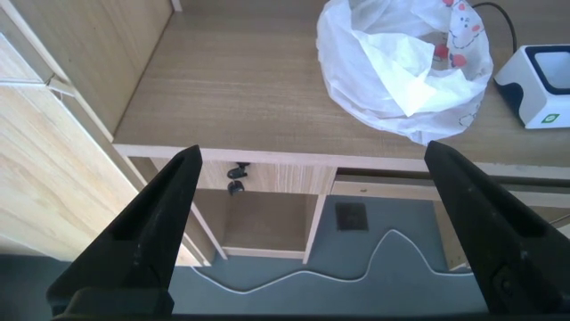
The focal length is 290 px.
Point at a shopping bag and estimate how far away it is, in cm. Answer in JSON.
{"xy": [401, 62], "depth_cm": 34.6}
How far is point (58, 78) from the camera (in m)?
0.307
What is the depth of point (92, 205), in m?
0.540
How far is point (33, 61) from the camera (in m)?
0.280
